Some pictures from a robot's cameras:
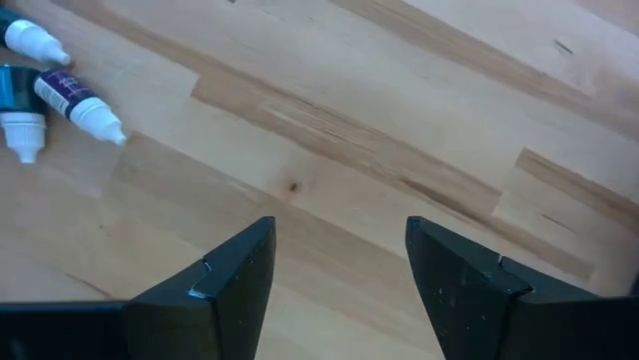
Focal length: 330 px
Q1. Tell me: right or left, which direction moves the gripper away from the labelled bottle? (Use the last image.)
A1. right

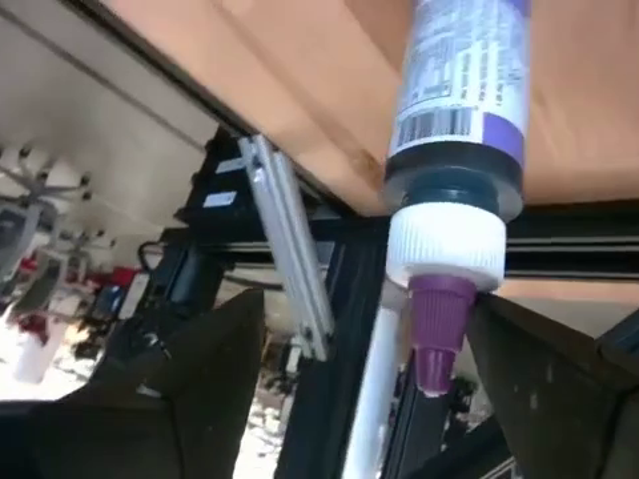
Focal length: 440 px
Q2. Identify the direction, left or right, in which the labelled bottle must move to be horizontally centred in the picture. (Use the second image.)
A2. left

